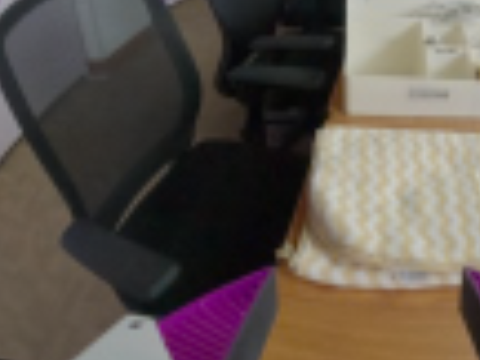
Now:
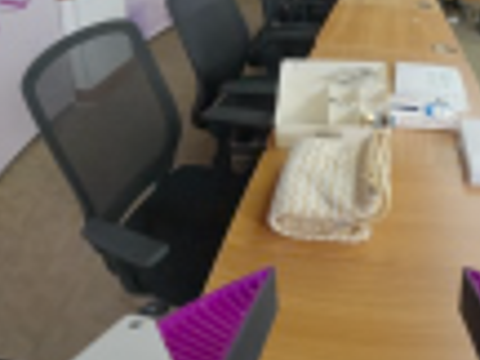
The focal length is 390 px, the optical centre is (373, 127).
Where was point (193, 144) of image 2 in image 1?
[217, 115]
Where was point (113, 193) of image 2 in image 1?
[112, 179]
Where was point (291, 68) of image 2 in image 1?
out of view
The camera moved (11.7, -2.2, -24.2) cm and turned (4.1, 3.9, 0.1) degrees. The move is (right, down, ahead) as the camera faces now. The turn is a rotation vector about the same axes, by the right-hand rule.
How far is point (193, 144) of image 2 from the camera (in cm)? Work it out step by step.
In image 1: (217, 115)
Lens distortion: too large to triangulate
Depth ≈ 198.9 cm
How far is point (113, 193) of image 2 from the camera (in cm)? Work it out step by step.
In image 1: (112, 179)
Lens distortion: too large to triangulate
Depth ≈ 83.5 cm
